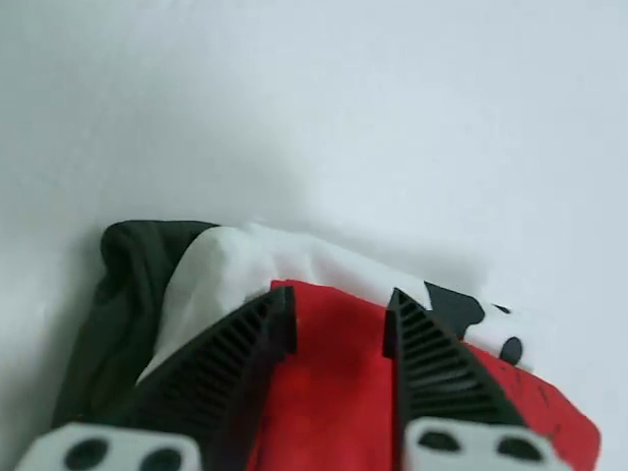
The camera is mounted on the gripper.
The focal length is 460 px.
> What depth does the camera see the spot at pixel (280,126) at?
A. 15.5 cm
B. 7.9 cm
A. 15.5 cm
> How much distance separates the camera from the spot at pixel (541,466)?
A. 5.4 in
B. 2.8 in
B. 2.8 in
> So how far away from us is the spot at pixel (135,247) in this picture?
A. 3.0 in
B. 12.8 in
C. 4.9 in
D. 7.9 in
C. 4.9 in
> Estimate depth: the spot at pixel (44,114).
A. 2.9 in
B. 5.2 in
B. 5.2 in
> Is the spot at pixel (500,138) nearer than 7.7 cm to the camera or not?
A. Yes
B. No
B. No
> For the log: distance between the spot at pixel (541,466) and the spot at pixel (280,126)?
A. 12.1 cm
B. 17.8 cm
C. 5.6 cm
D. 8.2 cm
A. 12.1 cm
